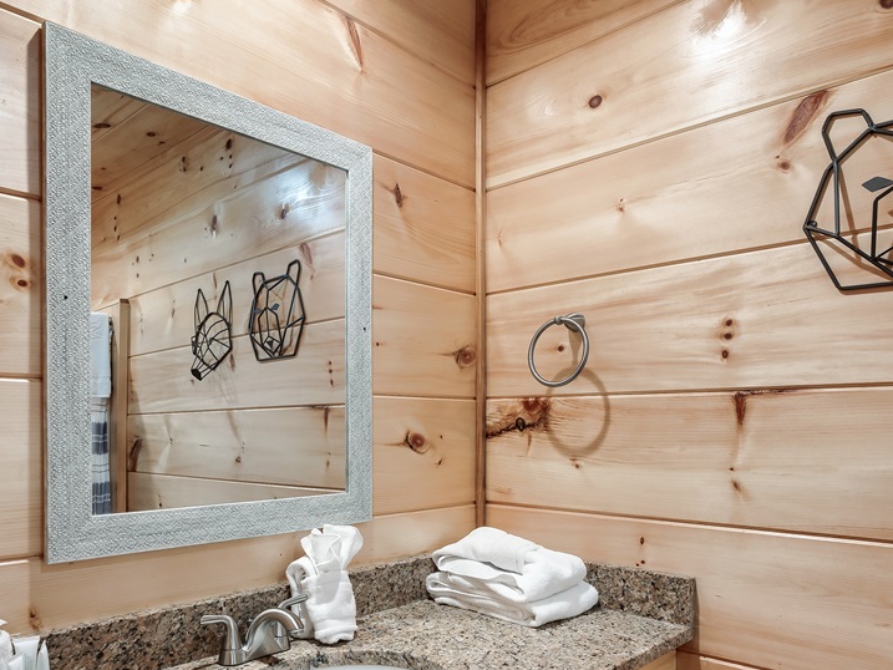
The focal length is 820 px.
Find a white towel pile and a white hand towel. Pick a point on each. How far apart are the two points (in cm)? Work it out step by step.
White towel pile: at (510, 579), depth ≈ 145.6 cm
White hand towel: at (508, 607), depth ≈ 144.9 cm
Difference in the image plane ≈ 4.9 cm
Depth difference = 145.6 − 144.9 = 0.7 cm
Total distance = √(difference in the image plane² + depth difference²) = √(4.9² + 0.7²) = 4.9 cm
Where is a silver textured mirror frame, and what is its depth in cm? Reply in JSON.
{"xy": [75, 305], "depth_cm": 113.9}
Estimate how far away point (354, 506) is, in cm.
149.0
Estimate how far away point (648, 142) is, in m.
1.495
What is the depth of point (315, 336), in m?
1.442
